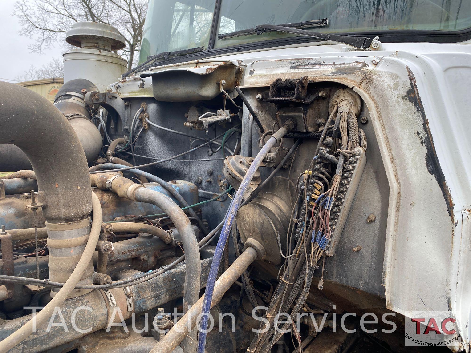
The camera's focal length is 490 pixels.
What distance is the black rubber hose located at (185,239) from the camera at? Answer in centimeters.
~160.8 cm
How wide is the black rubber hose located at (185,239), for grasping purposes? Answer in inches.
~1.9 in
